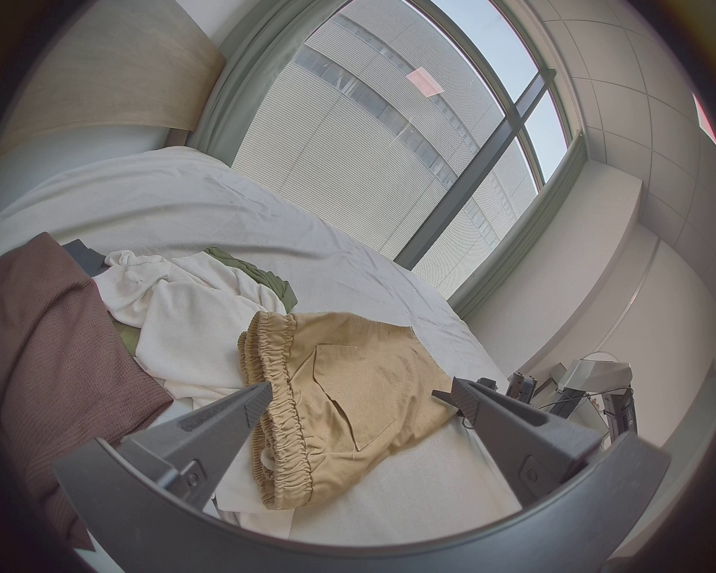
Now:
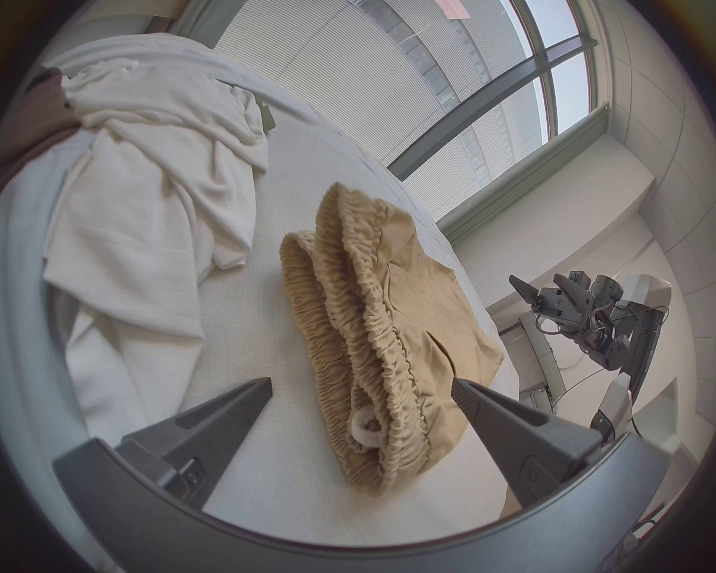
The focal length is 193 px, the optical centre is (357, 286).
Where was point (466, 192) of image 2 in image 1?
[478, 259]
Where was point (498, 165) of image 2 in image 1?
[503, 226]
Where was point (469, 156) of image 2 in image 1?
[474, 227]
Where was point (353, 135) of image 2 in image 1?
[366, 231]
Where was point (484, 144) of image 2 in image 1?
[486, 212]
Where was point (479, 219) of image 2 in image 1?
[495, 281]
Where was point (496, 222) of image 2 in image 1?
[512, 280]
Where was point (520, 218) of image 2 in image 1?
[535, 270]
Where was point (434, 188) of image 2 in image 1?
[447, 263]
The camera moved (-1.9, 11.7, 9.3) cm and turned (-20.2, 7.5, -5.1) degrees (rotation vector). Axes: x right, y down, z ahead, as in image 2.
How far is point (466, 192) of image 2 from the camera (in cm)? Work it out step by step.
In image 1: (478, 259)
Lens distortion: too large to triangulate
Depth ≈ 151.5 cm
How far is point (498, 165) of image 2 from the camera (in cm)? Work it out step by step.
In image 1: (503, 226)
Lens distortion: too large to triangulate
Depth ≈ 130.1 cm
